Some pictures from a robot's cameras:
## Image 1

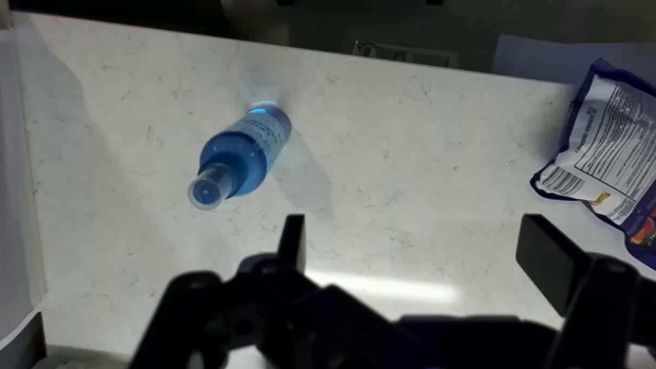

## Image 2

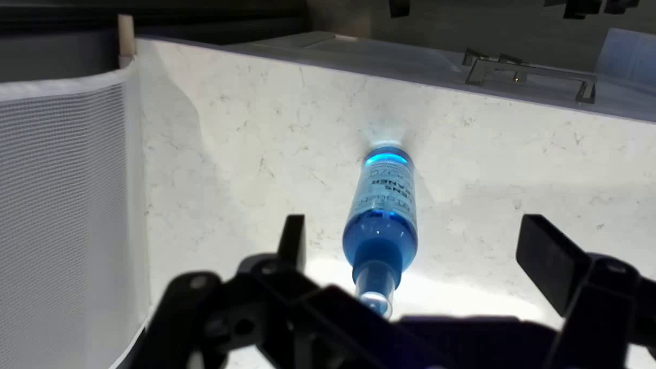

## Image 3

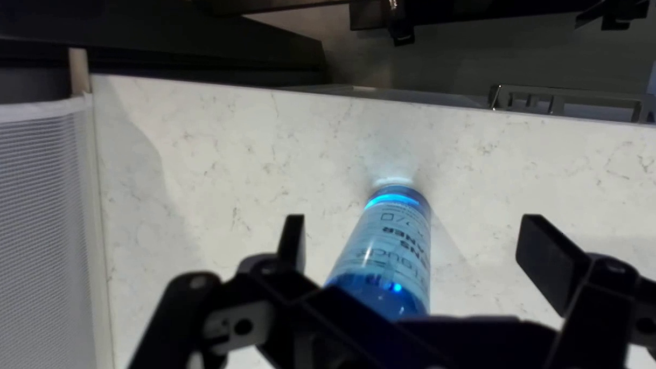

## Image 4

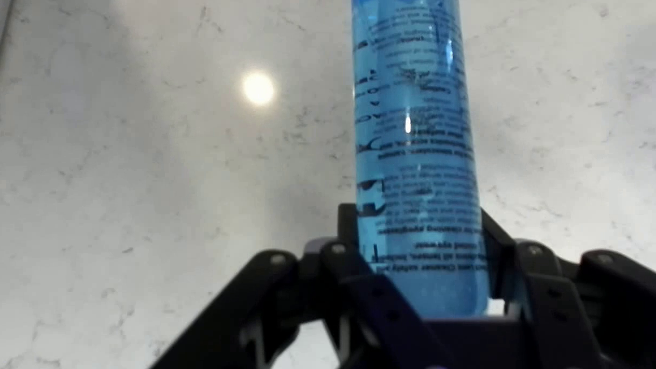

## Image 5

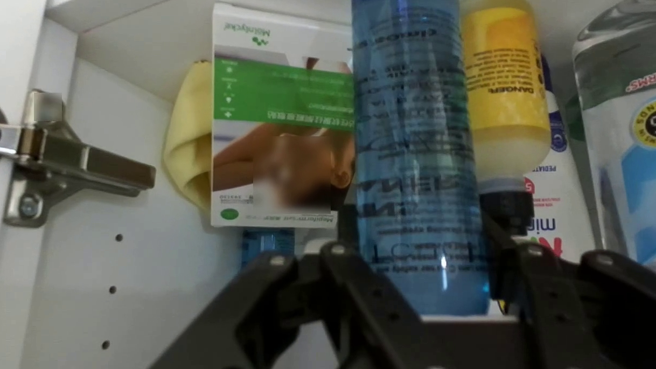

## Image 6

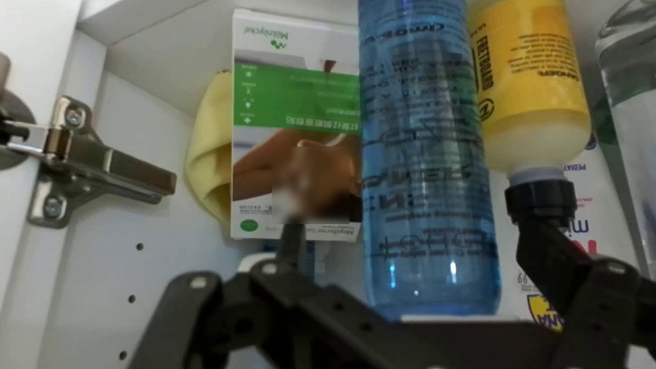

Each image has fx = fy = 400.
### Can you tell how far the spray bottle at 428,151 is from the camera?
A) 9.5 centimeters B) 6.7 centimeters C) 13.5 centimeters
C)

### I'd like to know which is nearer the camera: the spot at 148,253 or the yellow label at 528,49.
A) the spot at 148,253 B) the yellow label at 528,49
B)

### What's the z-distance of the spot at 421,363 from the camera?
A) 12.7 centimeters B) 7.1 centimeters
B)

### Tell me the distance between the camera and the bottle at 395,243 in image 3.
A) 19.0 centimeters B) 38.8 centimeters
A)

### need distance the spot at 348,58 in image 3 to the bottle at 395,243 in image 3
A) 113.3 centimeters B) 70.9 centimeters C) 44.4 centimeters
A)

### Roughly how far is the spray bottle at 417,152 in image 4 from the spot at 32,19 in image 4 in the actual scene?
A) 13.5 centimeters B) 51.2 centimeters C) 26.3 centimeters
C)

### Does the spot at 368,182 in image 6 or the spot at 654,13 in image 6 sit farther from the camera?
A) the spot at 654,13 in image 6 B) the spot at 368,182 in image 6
A)

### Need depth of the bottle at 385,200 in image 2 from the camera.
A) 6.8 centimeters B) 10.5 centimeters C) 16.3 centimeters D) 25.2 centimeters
D)

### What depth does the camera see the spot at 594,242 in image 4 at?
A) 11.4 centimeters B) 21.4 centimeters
B)

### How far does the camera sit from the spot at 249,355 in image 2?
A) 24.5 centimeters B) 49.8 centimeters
B)

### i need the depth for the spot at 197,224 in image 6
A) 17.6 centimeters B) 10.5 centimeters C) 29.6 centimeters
C)

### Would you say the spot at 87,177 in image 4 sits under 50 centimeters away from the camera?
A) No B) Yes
B)

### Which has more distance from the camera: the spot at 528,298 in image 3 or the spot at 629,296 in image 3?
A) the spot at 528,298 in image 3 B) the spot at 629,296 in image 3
A)

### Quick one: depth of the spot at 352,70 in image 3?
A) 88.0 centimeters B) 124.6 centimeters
B)

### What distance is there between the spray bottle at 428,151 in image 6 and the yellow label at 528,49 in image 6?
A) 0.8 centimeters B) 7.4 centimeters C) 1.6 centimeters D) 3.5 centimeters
B)

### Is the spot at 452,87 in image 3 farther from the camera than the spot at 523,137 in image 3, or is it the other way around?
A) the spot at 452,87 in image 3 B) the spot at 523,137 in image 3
A)

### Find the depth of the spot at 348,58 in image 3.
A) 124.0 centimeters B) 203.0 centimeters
A)

